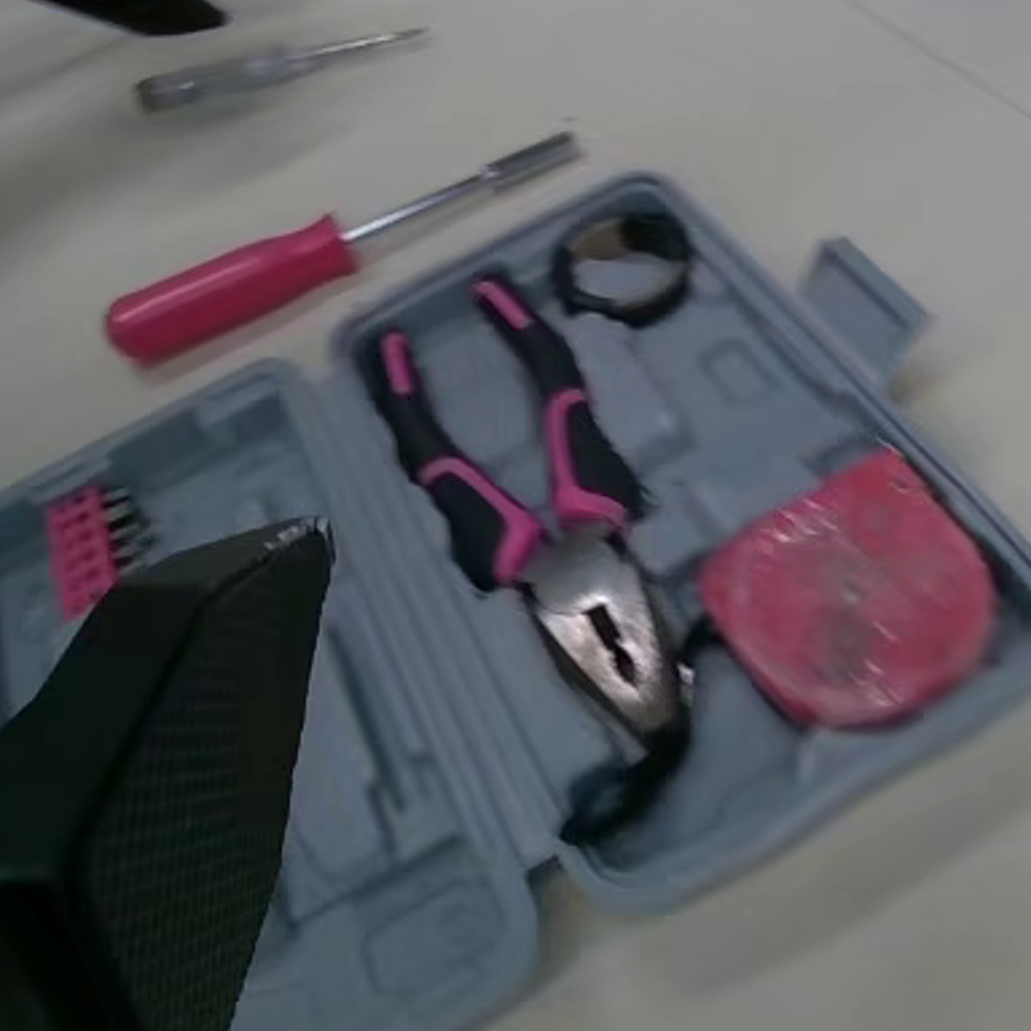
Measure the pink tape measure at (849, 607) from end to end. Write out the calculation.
Physical size ≈ 5.8 cm
Edges: (749, 675), (965, 530)
Apparent size = √((965 - 749)² + (675 - 530)²) = 260 px
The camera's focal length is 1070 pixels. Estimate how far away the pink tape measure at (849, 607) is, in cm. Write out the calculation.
Depth = focal length × physical size / apparent size = 1070 × 5.8 / 260 = 23.9 cm
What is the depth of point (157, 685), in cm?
6.6
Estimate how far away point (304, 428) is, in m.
0.299
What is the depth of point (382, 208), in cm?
38.8
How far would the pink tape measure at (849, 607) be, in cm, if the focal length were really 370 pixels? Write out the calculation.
Depth = focal length × physical size / apparent size = 370 × 5.8 / 260 = 8.3 cm
